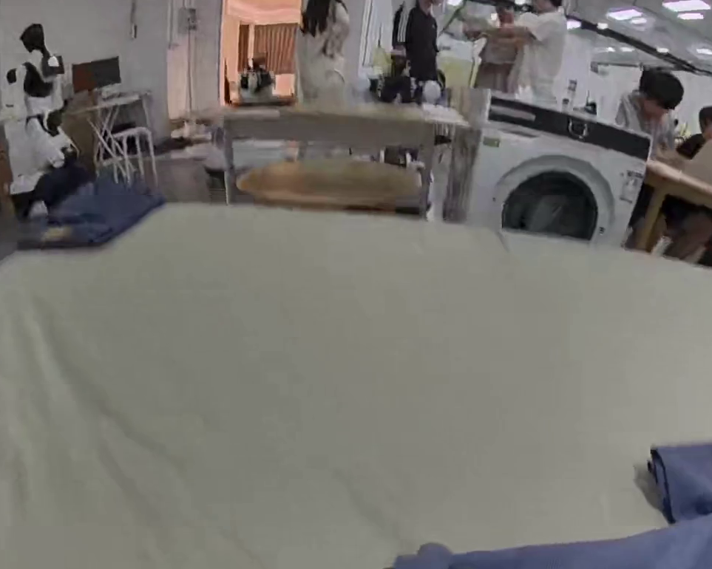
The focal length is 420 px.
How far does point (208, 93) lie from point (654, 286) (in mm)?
6369

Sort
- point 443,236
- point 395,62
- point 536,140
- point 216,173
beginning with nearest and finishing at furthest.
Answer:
point 443,236 < point 536,140 < point 395,62 < point 216,173

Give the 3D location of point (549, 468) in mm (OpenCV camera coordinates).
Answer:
(166, 155, 310)

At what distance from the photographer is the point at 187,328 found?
47.7cm

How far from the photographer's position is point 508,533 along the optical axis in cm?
25.5

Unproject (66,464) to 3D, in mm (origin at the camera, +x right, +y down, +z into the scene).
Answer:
(-259, 136, 293)

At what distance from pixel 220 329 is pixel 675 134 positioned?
254.7 cm

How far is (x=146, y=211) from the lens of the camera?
0.845 metres

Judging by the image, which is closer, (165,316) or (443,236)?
(165,316)

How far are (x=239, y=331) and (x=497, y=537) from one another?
0.350 metres

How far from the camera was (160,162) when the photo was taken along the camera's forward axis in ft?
13.810

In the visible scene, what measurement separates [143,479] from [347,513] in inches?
6.60

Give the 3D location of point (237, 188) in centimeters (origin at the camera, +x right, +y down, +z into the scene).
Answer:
(-46.0, -38.3, 160.9)

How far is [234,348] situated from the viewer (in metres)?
0.447

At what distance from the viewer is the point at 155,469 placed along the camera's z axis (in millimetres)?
298

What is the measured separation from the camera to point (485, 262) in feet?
2.317

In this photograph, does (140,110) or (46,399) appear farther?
(140,110)

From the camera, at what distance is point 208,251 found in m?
0.682

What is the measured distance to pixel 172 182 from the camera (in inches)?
140.41

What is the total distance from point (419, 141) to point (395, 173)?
41.8cm

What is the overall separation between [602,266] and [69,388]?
0.897 meters

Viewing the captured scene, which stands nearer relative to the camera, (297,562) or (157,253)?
(297,562)

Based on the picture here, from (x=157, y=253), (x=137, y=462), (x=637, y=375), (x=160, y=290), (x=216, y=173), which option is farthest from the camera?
(x=216, y=173)
